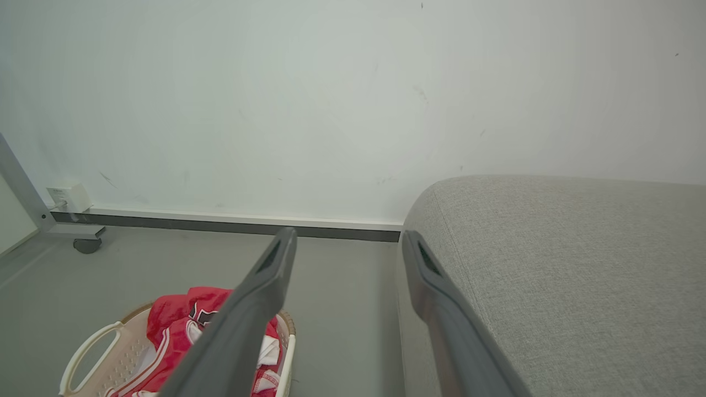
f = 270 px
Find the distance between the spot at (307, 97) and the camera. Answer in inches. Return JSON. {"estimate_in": 24.7}
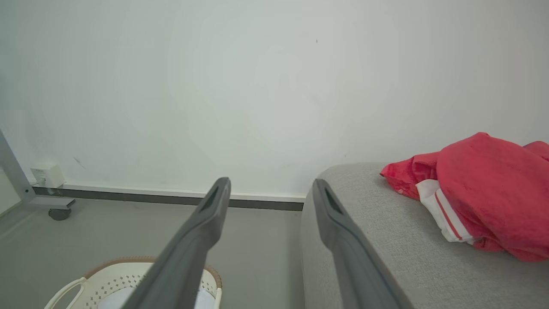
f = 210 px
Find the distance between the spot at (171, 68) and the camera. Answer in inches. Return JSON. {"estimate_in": 24.5}
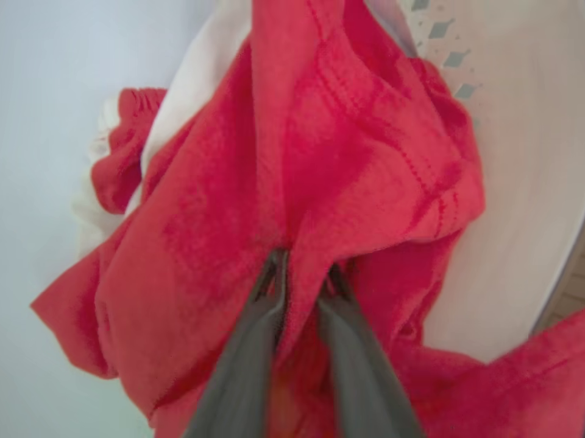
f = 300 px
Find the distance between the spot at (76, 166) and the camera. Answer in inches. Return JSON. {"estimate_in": 5.2}
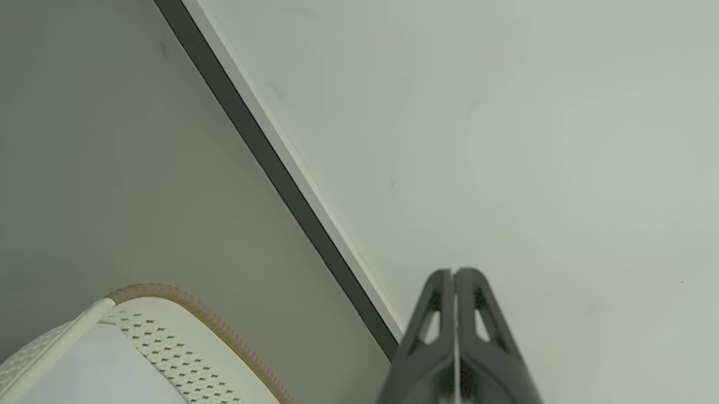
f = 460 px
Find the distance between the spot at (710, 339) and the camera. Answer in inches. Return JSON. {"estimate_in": 27.9}
